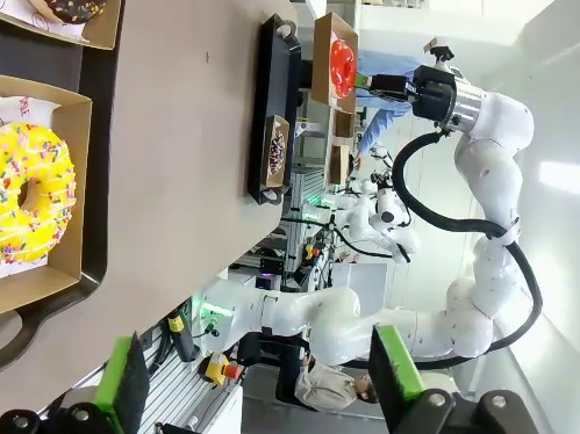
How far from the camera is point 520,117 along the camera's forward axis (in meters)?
0.671

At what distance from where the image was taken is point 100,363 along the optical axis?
39.7 centimetres

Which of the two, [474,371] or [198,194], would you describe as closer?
[198,194]

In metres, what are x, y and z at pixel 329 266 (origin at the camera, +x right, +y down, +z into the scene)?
(0.307, 0.382, 3.235)

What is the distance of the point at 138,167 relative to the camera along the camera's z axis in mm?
446

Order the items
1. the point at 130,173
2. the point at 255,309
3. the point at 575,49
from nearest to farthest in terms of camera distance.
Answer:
the point at 130,173 < the point at 255,309 < the point at 575,49

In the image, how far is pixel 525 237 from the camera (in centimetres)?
338.5

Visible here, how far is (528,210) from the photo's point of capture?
3.378 meters

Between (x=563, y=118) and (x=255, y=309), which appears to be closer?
(x=255, y=309)

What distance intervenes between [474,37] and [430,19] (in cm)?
48.7

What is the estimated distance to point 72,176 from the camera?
27.6 cm

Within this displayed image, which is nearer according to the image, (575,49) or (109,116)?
(109,116)

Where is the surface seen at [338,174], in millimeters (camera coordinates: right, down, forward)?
(304, -261, 2591)

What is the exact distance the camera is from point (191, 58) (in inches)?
20.90

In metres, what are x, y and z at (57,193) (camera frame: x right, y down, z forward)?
(-0.160, -0.016, 0.261)

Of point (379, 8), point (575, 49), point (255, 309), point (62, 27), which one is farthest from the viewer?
point (379, 8)

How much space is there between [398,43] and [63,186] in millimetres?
4259

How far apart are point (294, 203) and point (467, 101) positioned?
2097 mm

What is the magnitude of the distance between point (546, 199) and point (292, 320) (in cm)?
296.2

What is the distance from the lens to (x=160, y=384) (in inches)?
33.65

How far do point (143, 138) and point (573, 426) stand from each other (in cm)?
301.2

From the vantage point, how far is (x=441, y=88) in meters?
0.662

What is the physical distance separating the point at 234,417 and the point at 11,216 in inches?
49.99
